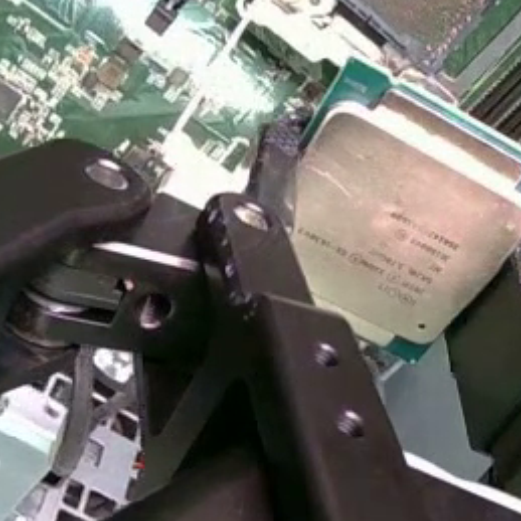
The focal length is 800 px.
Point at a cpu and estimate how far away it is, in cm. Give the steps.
Pixel: (417, 206)
Edges: (300, 155), (495, 272)
Size in pixels = √((495 - 300)² + (272 - 155)²) = 227 px
Physical size ≈ 4.3 cm
Distance = focal length · physical size / size in pixels = 800 · 4.3 / 227 = 15.2 cm
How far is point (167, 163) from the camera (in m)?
0.26
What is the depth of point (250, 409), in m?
0.09
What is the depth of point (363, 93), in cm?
14.1
